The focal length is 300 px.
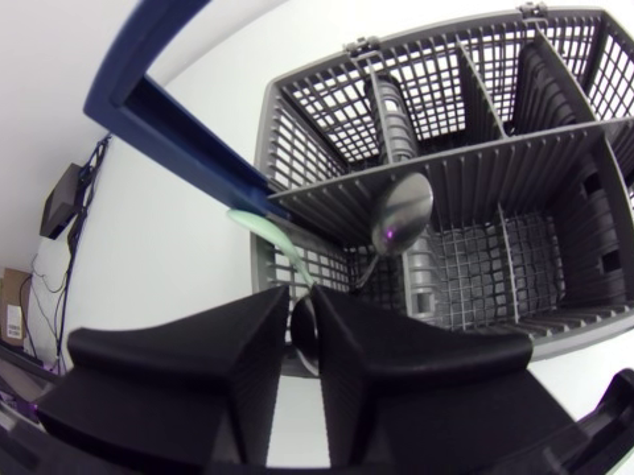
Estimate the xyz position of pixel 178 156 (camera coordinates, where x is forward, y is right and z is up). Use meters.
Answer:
(0.080, -0.041, 0.024)

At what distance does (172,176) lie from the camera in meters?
0.373

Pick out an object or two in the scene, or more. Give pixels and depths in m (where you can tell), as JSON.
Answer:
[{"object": "shiny metal spoon", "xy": [400, 215], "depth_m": 0.104}, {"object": "grey slotted plastic cutlery basket", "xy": [630, 198]}, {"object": "pale green strip", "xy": [267, 236], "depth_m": 0.112}]

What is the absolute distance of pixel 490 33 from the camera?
0.361ft

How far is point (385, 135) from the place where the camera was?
127mm

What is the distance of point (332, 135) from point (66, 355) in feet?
2.265

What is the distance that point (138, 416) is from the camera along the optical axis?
3.1 centimetres

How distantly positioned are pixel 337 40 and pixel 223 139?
185mm

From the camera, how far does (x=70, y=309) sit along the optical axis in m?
0.464

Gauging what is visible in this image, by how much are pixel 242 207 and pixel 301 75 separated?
0.085 meters

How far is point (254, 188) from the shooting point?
4.97 inches

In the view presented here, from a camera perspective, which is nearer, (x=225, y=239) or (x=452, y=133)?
(x=452, y=133)

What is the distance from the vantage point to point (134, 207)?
0.404 meters

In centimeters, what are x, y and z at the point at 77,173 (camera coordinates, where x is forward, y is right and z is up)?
(53.9, -57.6, 14.4)

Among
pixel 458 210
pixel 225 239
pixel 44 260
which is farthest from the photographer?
pixel 44 260

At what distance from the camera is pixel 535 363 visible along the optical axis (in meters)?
0.152

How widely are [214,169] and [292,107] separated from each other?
9.0 cm
